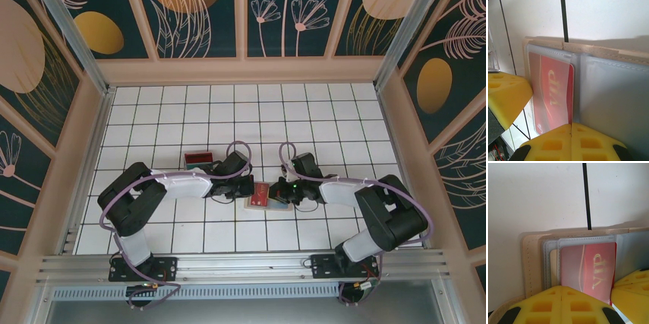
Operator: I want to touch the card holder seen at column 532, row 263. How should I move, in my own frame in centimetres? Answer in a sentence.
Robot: The move is 1.9 cm to the left, 2.2 cm up and 0.4 cm forward.
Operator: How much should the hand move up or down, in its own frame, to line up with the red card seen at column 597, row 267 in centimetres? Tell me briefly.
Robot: It's 0.8 cm up.
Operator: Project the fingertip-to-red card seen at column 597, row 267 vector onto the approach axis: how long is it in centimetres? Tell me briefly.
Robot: About 1.9 cm along the axis.
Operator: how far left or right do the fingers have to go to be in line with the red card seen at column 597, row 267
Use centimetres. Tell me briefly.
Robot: Should be 2.9 cm to the right.
